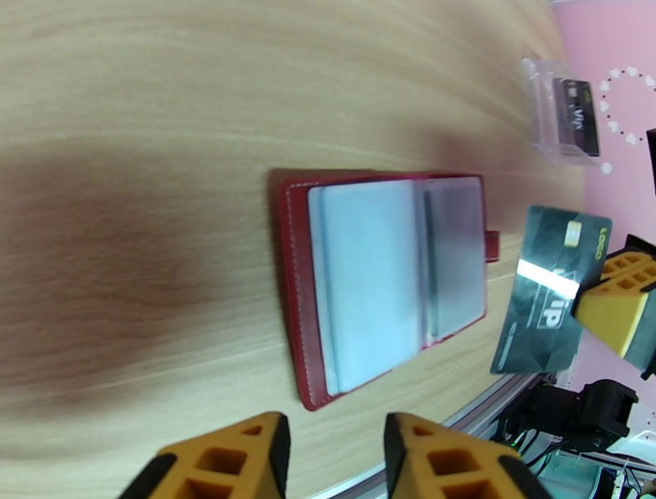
**Listing the wallet and the dark silvery-grey credit card at (566, 243) by position from left to right, someone accidentally reversed the order. Which ended up last, the dark silvery-grey credit card at (566, 243) or the wallet?**
the wallet

**Suppose the robot wants the dark silvery-grey credit card at (566, 243) dead centre in its view. Should it rotate the camera left or right?**
right

